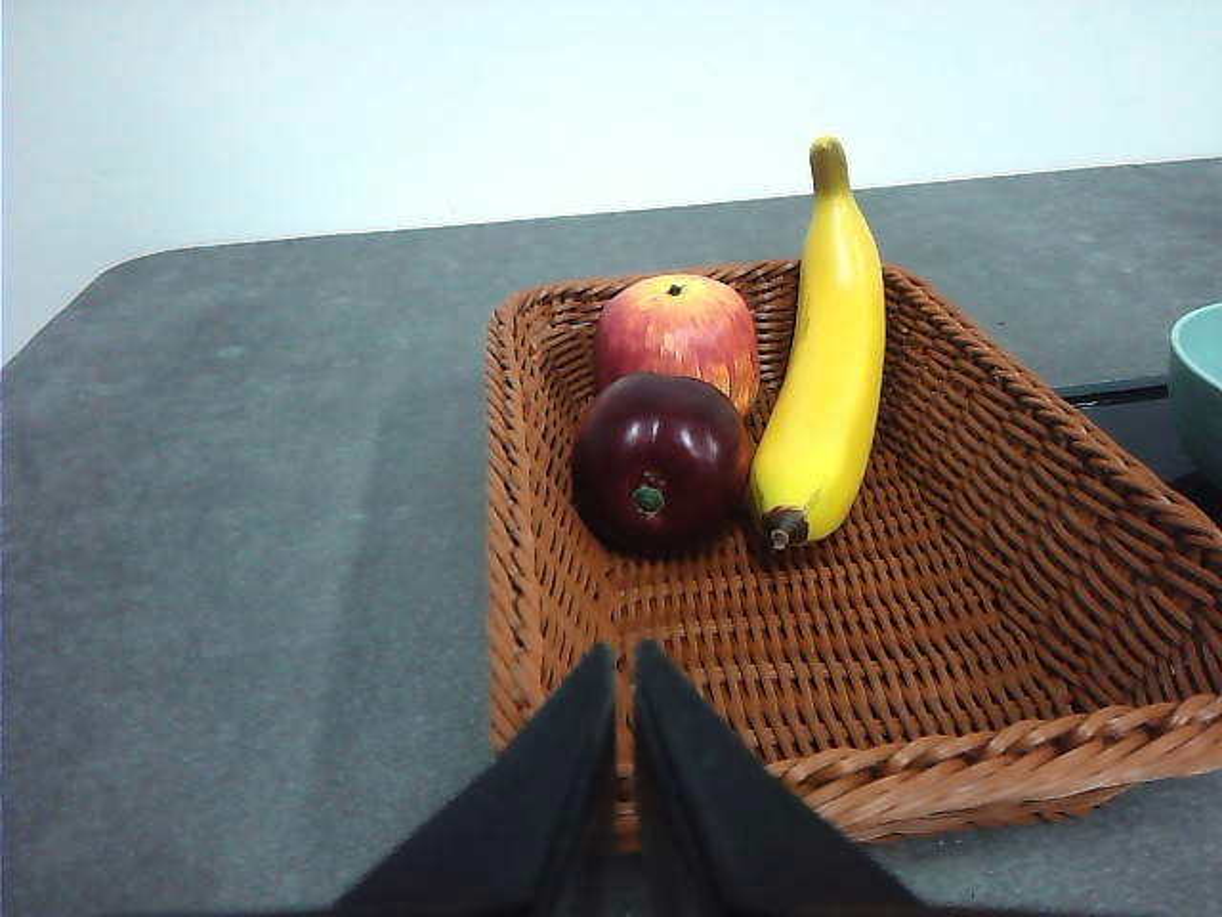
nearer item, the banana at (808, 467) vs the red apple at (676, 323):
banana
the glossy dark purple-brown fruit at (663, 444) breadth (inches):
2.4
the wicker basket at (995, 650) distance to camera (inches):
10.7
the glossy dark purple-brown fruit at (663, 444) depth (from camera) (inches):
11.3
